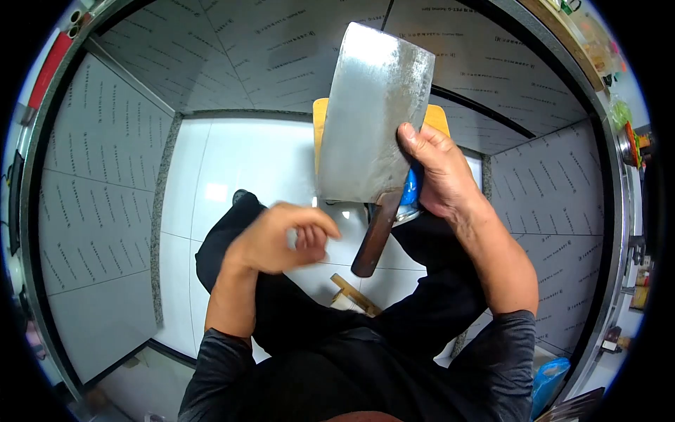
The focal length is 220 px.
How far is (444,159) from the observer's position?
0.20m

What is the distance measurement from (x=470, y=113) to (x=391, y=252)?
0.64 m

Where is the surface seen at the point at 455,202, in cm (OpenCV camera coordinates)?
(13.9, -0.5, 21.4)

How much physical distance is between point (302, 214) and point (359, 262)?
97mm

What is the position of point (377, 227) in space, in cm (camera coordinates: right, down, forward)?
(5.5, 2.4, 25.1)

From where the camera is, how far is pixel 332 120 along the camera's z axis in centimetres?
19.6

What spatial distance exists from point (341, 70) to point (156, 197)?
110.3 cm

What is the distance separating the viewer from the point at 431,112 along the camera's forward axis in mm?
503

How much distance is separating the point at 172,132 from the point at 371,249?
1.12 metres

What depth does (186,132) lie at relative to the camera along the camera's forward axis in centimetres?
87.5

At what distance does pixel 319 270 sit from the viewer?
0.84m

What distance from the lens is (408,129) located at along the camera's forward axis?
0.20 metres

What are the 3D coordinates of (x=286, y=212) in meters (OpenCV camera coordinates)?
(-0.052, 0.007, 0.245)

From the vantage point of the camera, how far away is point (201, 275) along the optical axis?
373 millimetres

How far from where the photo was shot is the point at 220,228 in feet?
1.46

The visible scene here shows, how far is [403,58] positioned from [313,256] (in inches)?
9.72

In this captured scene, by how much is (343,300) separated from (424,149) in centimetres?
50.6

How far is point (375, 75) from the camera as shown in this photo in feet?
0.61
